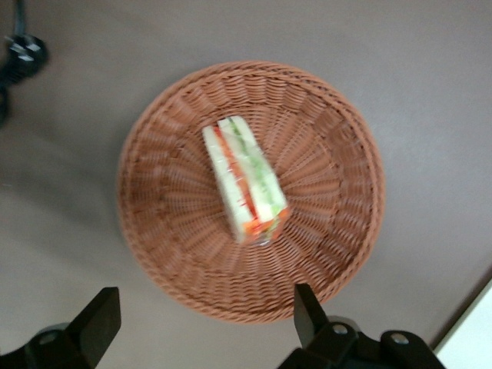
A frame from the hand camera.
estimated width of the basket - 28.8 cm
the basket depth (from camera) - 35.1 cm
